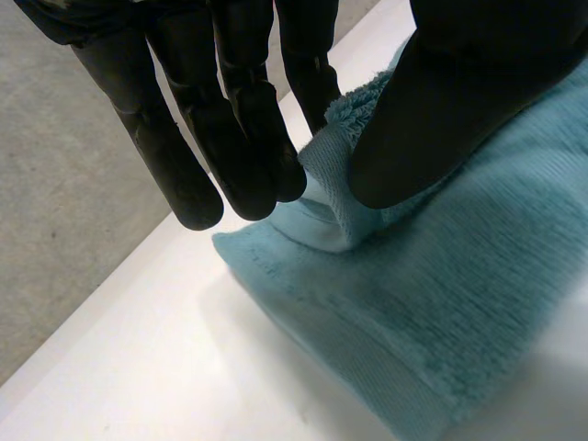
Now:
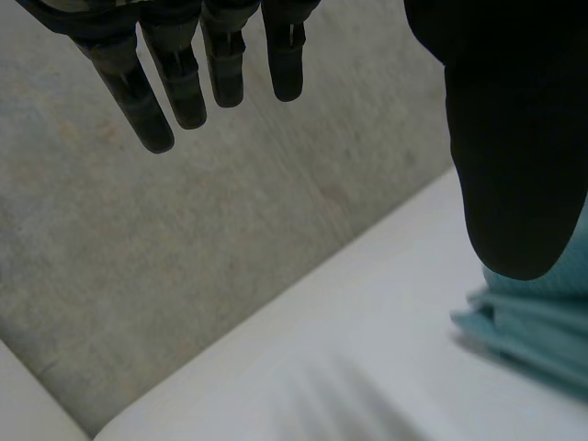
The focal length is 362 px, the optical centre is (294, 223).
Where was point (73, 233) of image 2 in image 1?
out of view
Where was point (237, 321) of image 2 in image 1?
[81, 297]
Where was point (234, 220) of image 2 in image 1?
[43, 177]
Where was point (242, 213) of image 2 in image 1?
[51, 168]
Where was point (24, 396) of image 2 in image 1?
out of view
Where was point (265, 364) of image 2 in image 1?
[95, 337]
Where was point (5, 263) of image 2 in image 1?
out of view
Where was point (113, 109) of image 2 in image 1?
out of view
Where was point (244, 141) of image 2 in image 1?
[28, 73]
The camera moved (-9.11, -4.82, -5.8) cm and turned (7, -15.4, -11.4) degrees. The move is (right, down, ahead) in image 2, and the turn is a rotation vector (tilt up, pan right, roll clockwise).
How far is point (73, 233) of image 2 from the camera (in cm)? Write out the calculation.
Same point in image 1: out of view, so can't triangulate
Depth by eye ≈ 59.4 cm
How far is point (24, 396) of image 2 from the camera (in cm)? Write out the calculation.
Same point in image 1: out of view, so can't triangulate
Depth by eye ≈ 53.7 cm
